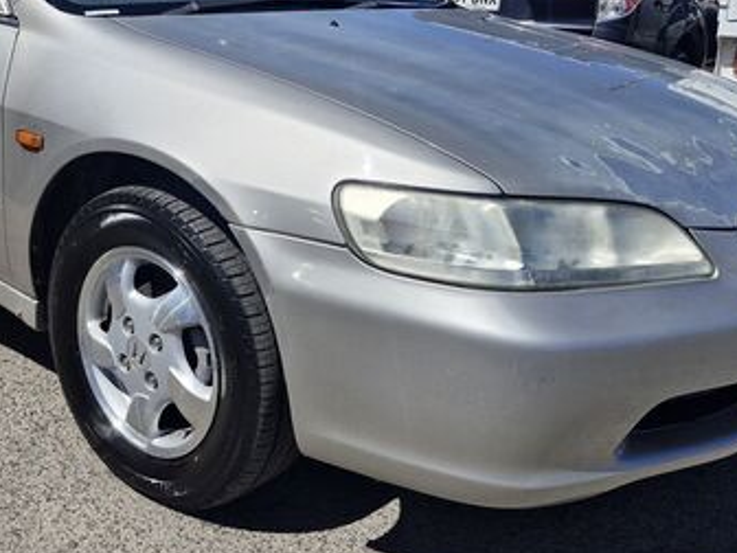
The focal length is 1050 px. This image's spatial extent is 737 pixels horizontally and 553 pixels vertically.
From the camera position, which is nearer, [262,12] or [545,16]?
[262,12]

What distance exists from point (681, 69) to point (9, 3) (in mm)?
1927

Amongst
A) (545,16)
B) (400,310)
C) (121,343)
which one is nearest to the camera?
(400,310)

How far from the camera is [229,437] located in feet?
7.25

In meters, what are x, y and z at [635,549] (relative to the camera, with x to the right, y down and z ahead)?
(0.59, 0.61, 2.44)

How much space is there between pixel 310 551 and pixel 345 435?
40 cm

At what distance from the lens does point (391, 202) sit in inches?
78.0

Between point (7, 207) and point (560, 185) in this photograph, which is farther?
point (7, 207)

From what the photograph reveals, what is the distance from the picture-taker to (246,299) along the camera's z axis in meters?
2.10

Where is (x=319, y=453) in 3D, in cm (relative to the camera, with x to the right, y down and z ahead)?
(-10, 36, 215)

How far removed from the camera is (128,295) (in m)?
2.38

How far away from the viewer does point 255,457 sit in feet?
7.25

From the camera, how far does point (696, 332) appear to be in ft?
6.70

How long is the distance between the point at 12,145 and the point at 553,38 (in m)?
1.65

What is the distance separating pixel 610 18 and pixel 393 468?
12.3 ft

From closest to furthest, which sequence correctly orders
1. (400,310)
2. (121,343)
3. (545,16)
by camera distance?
(400,310) → (121,343) → (545,16)

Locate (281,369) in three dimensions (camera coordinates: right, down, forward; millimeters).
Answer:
(-176, 187, 2119)

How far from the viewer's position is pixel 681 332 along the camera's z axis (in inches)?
79.6

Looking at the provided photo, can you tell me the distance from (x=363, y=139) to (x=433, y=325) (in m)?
0.39

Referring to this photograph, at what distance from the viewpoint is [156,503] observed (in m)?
2.46

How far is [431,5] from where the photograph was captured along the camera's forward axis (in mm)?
3427

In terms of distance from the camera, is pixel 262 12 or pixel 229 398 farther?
pixel 262 12

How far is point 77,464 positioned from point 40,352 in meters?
0.70
